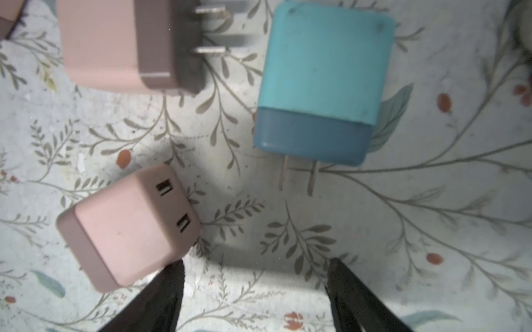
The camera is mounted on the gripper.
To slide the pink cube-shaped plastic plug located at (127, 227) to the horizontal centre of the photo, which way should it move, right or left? right
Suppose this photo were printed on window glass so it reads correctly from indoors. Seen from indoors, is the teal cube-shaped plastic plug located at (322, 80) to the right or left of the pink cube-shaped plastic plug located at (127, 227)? right
